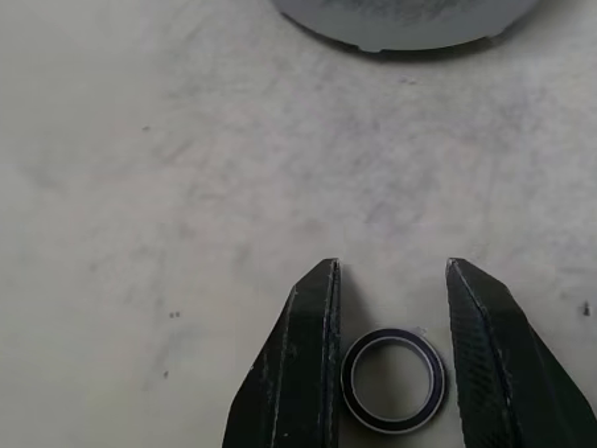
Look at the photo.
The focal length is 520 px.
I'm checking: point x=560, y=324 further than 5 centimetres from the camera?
yes

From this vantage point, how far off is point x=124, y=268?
about 11.3 centimetres

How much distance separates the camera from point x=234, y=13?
about 15.1 centimetres

